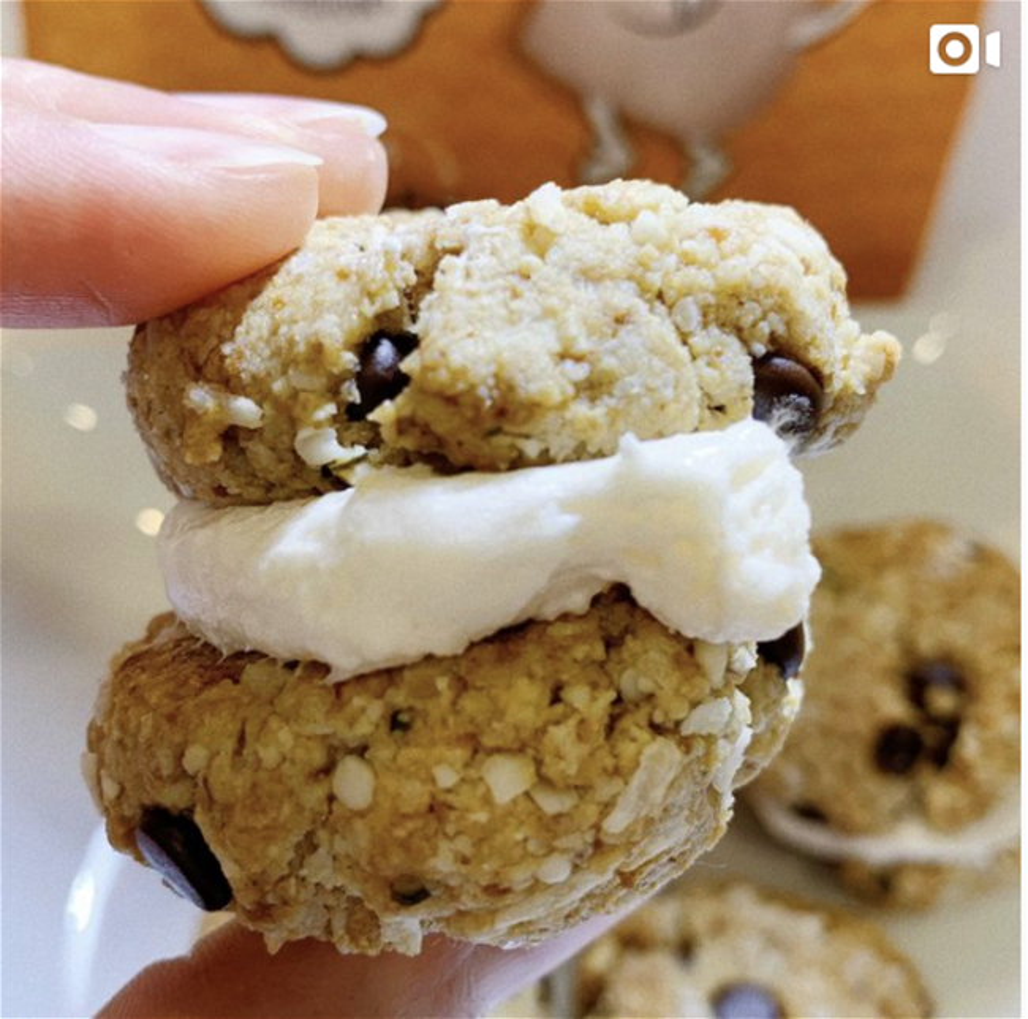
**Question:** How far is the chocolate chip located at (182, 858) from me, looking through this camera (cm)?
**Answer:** The range from the camera to the chocolate chip located at (182, 858) is 12.8 centimetres.

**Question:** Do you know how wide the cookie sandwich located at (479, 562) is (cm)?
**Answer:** Edge to edge, the cookie sandwich located at (479, 562) spans 5.1 centimetres.

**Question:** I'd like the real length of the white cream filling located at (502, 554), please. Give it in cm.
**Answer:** The length of the white cream filling located at (502, 554) is about 4.3 centimetres.

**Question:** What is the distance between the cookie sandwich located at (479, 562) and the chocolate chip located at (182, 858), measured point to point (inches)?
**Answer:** The vector from the cookie sandwich located at (479, 562) to the chocolate chip located at (182, 858) has a length of 1.2 inches.

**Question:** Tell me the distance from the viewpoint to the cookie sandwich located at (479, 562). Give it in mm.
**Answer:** In camera coordinates, the cookie sandwich located at (479, 562) has a depth of 120 millimetres.

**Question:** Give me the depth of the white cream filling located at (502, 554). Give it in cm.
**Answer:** From the lens, the white cream filling located at (502, 554) is about 12.0 centimetres away.

